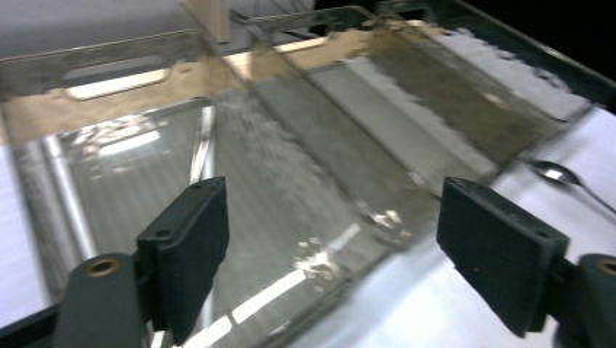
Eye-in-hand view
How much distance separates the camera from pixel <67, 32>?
151.4 cm.

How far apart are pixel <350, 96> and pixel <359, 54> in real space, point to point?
7.0 cm.

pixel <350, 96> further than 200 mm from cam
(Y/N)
Y.

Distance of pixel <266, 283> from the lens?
22.2 cm.

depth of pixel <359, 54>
41.8 cm.

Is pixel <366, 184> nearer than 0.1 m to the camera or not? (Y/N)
N.

